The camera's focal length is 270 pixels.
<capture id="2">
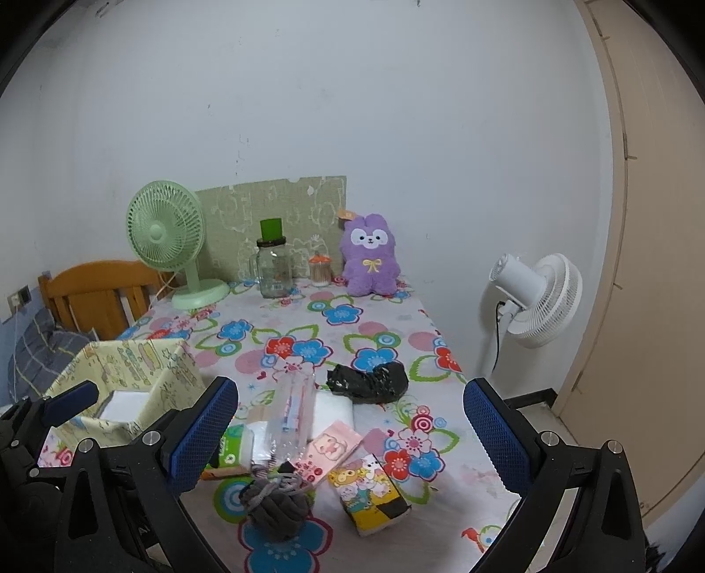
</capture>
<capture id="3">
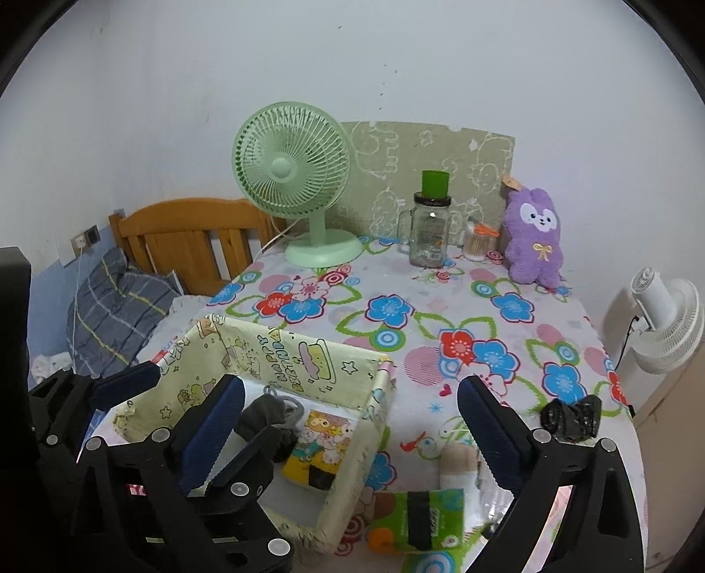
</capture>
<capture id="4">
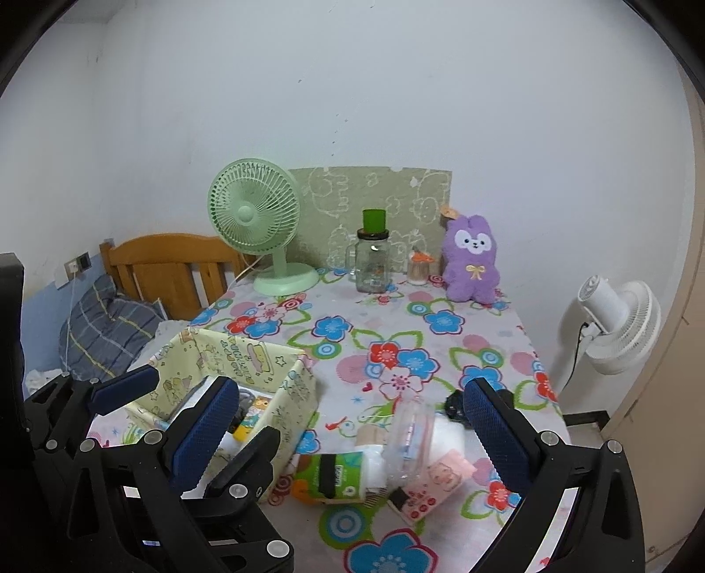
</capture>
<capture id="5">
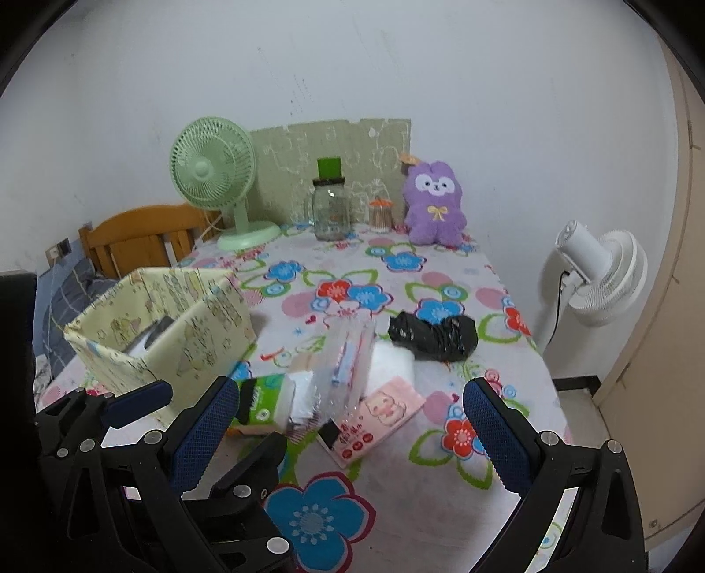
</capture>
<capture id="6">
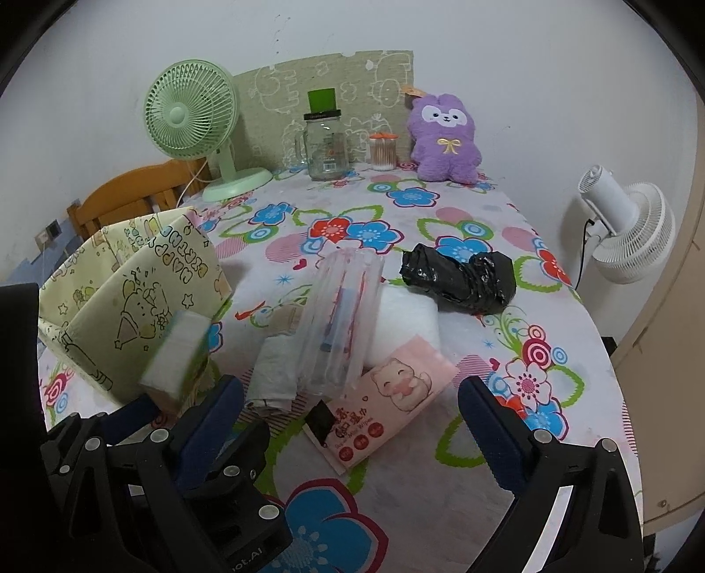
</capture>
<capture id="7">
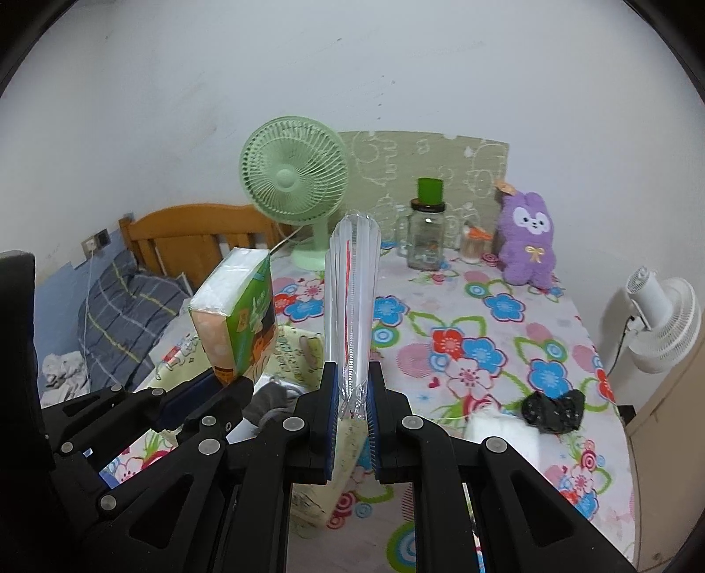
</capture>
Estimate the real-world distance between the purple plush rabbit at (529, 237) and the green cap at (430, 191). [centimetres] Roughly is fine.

They're about 23 centimeters apart.

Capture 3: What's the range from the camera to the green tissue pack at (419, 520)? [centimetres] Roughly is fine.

The green tissue pack at (419, 520) sits about 15 centimeters away.

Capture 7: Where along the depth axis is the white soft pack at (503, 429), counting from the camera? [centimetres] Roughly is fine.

I'd say 23 centimeters.

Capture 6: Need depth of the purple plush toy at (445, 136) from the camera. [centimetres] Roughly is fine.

It's roughly 41 centimeters from the lens.

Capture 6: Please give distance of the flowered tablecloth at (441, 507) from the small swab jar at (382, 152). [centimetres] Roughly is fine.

About 57 centimeters apart.

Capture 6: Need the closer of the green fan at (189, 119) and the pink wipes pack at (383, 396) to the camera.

The pink wipes pack is closer.

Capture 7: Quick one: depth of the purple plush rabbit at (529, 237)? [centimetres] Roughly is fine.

It's about 46 centimeters away.

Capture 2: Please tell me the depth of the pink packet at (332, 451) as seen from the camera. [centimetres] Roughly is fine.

The depth is 25 centimeters.

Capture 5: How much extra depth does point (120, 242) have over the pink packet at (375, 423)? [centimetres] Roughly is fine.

It's 62 centimeters farther away.

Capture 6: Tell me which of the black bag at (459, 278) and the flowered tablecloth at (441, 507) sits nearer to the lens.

The flowered tablecloth sits closer.

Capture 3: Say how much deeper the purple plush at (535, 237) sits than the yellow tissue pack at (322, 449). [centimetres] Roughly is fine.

Looks like 23 centimeters.

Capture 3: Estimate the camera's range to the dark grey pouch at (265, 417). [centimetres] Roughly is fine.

Somewhere near 22 centimeters.

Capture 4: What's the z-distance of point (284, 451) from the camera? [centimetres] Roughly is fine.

It's roughly 25 centimeters from the lens.

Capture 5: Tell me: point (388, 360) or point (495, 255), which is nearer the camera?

Point (388, 360), it seems.

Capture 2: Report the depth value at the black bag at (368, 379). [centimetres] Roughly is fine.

Roughly 32 centimeters from the viewpoint.

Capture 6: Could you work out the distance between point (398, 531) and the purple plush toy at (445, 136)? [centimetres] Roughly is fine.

About 54 centimeters.

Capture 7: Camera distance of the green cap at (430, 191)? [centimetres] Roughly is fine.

Approximately 47 centimeters.

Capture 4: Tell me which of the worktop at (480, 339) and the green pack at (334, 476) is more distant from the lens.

I'd go with the worktop.

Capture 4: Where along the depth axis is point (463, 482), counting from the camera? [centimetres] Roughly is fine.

23 centimeters.

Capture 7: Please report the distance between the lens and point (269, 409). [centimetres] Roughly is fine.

Around 25 centimeters.

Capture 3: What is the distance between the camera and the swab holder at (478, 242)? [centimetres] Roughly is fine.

The swab holder at (478, 242) sits about 52 centimeters away.

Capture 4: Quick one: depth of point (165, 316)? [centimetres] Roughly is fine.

The depth is 92 centimeters.

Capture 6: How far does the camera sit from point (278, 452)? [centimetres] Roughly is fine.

Approximately 14 centimeters.

